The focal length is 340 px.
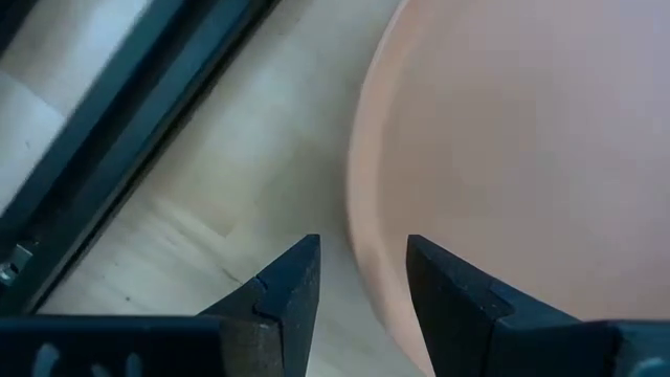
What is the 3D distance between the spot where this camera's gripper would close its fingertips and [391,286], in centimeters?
2.1

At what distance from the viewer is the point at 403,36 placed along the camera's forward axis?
0.10 meters

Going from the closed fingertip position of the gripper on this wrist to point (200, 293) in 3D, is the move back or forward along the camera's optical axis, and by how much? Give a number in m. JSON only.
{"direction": "forward", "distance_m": 0.018}

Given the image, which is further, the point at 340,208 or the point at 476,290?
the point at 340,208

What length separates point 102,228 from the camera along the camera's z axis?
0.383 ft

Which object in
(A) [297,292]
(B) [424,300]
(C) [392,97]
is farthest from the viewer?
(C) [392,97]

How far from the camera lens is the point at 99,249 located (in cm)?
12.2

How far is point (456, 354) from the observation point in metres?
0.07

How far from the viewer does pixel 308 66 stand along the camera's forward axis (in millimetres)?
110

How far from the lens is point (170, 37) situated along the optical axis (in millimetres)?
90

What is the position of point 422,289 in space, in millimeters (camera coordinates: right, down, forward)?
(23, 26, 90)

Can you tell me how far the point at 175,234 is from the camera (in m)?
0.12

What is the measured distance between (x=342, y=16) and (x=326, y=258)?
0.271 feet

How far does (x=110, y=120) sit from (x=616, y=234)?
0.17m

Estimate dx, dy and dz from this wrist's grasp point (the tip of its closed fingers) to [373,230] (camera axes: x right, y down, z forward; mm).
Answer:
(2, -5, 8)

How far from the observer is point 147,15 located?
8.8 centimetres

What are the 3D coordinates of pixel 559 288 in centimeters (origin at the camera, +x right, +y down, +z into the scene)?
(8.5, 3.7, 12.9)

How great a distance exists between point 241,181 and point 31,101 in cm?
7.1

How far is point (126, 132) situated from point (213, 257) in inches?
2.07

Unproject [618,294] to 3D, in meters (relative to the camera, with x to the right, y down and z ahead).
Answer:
(0.109, 0.040, 0.131)

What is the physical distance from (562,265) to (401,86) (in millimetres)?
91

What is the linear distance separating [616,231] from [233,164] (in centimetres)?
14.2

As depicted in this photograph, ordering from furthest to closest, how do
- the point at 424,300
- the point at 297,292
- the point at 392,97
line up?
the point at 392,97, the point at 424,300, the point at 297,292

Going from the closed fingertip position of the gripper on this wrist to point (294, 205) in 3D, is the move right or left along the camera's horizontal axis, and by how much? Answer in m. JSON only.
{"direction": "left", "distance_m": 0.025}

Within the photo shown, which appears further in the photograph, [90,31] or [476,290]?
[90,31]

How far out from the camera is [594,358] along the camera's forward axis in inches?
1.57
